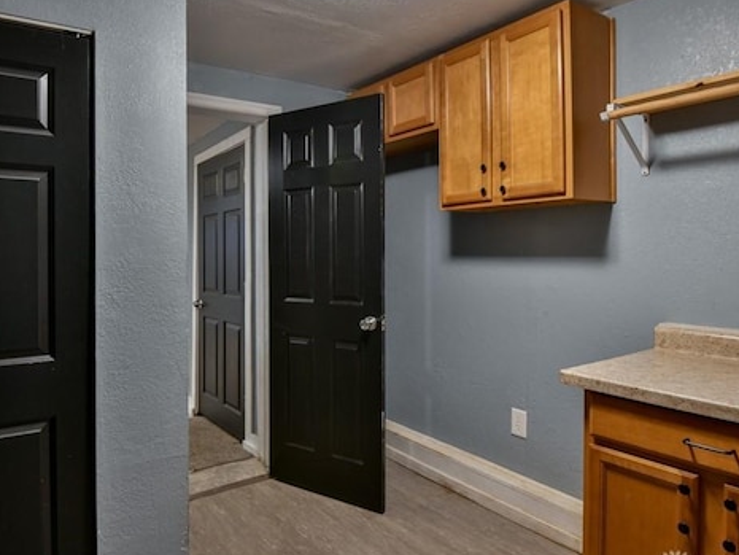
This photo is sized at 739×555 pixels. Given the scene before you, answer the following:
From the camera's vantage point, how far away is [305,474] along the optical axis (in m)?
2.73

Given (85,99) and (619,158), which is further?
(619,158)

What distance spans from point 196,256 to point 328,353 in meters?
1.80

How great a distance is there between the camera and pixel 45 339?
153 centimetres

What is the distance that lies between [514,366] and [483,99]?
1264 mm

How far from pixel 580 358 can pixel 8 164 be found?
2.30m

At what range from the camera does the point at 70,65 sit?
152 centimetres

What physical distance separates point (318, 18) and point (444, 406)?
2.08 m

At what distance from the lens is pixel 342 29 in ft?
7.38

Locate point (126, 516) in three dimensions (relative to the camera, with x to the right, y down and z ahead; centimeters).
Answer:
(-82, 80, 168)

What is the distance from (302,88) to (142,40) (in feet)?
4.73

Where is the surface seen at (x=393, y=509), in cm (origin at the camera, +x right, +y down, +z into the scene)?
(10, 111, 253)

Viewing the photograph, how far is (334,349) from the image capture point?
261 cm

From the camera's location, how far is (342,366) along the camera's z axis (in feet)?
8.49

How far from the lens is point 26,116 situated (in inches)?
57.4

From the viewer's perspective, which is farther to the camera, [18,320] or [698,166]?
[698,166]

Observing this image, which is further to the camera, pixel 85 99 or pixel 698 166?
pixel 698 166

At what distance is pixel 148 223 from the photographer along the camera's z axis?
168 centimetres

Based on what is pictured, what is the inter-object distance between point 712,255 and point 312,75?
6.88 ft

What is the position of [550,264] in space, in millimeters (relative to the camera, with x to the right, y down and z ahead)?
(815, -63, 2414)

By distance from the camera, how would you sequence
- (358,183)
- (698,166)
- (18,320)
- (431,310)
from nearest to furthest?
(18,320) < (698,166) < (358,183) < (431,310)

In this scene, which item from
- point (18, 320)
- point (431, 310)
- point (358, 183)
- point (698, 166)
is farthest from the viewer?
point (431, 310)

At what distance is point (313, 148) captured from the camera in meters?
2.60
